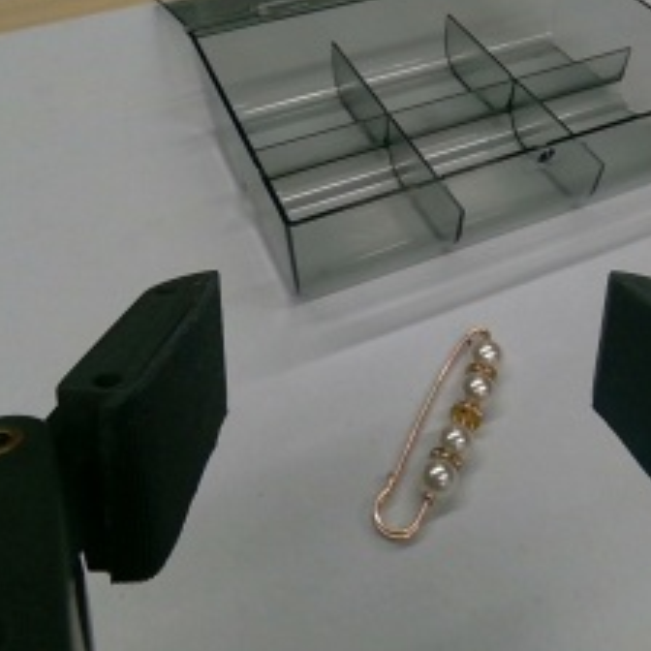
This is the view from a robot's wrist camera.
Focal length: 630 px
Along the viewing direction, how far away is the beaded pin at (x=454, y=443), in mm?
186

